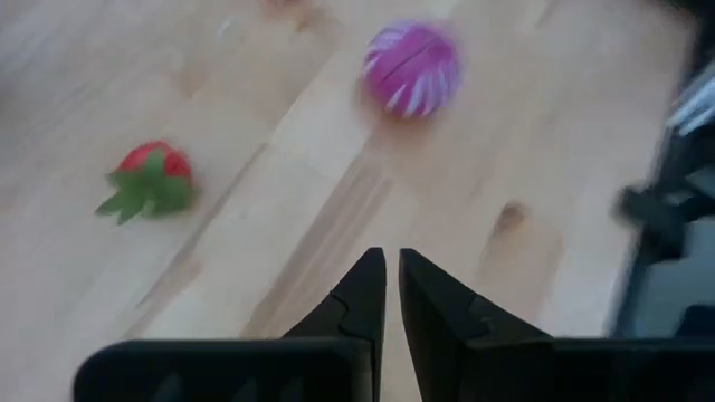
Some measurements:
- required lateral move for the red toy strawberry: left
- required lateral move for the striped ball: right
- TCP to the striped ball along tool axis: 10.7 cm
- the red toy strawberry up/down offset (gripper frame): 1.2 cm up
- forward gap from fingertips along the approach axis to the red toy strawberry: 5.3 cm
